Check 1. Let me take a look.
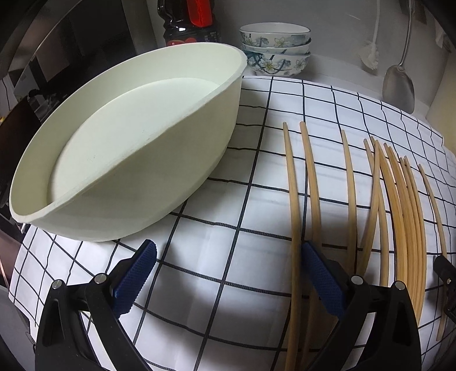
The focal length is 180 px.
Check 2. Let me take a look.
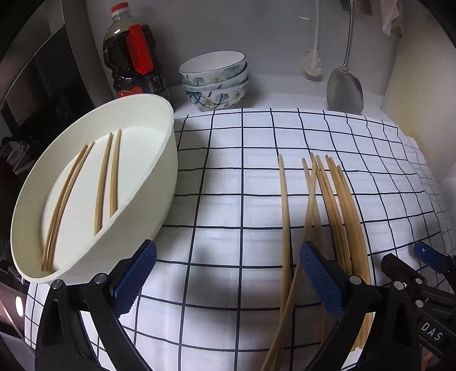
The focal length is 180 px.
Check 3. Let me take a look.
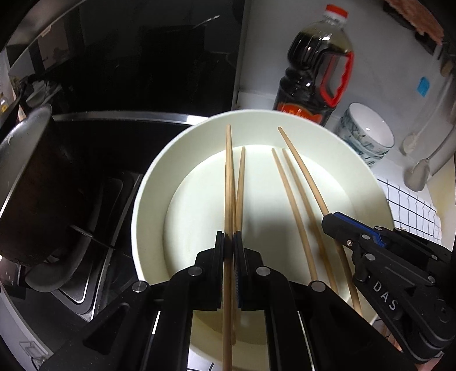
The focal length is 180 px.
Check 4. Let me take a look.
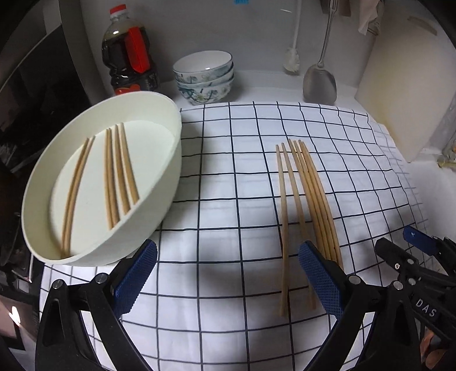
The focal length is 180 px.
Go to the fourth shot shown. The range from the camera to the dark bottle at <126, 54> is 8.7 inches.
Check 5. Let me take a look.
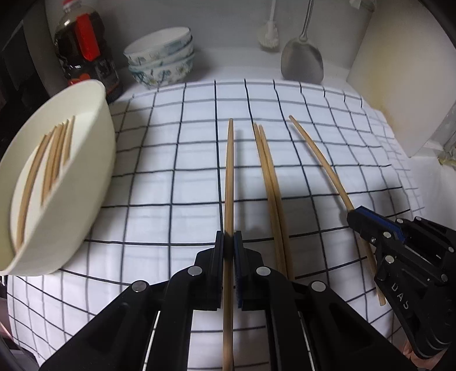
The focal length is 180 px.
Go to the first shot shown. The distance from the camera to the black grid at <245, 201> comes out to 5.4 inches.
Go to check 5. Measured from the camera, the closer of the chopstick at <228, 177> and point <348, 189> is the chopstick at <228, 177>.
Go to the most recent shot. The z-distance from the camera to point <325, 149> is 8.2 inches.
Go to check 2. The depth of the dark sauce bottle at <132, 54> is 8.0 inches.
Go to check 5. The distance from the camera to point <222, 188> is 6.9 inches.
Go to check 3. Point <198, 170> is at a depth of 9.0 inches.
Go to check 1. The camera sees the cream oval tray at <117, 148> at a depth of 6.2 inches.
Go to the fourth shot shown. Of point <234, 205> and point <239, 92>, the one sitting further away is point <239, 92>.
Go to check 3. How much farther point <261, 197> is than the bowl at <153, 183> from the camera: 2.2 inches.
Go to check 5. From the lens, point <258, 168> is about 7.4 inches away.
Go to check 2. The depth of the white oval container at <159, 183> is 5.2 inches.
